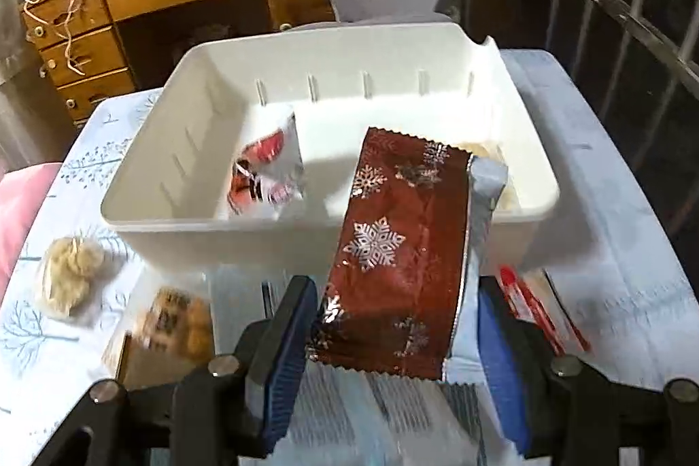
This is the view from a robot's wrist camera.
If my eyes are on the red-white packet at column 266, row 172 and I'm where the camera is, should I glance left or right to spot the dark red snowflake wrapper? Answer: Right.
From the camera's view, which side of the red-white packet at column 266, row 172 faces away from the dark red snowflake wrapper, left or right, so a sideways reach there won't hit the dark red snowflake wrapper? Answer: Left.
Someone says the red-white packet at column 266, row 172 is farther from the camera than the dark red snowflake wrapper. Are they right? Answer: Yes.
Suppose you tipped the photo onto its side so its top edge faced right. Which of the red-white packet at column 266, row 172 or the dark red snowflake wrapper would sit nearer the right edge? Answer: The red-white packet.
